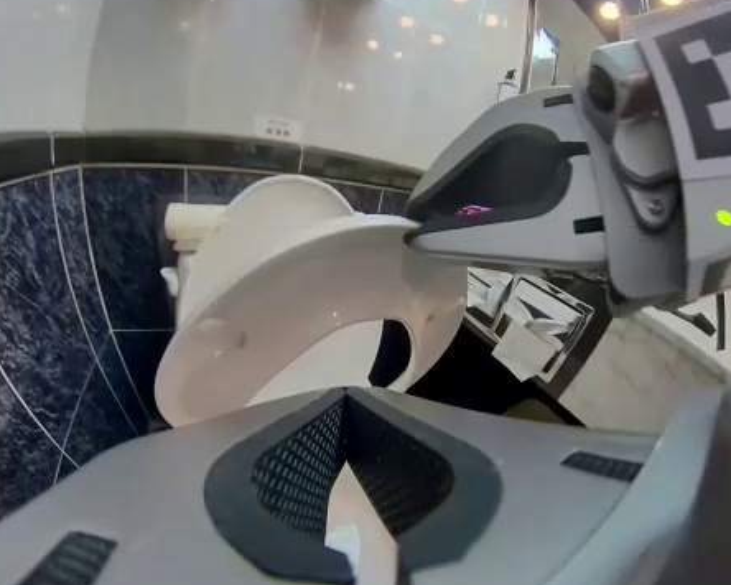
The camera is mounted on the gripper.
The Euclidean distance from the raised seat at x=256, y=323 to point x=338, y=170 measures 486 mm.
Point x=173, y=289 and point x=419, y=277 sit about 421 mm from each other.
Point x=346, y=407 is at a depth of 105 mm.
